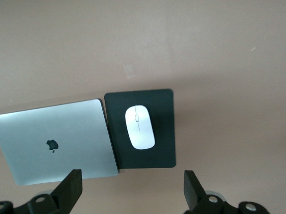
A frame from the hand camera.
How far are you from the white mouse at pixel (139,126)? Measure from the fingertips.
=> 24.5 centimetres.
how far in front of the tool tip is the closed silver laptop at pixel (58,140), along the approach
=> 27.1 centimetres.
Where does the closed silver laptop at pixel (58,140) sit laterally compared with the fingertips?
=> 20.9 centimetres left.
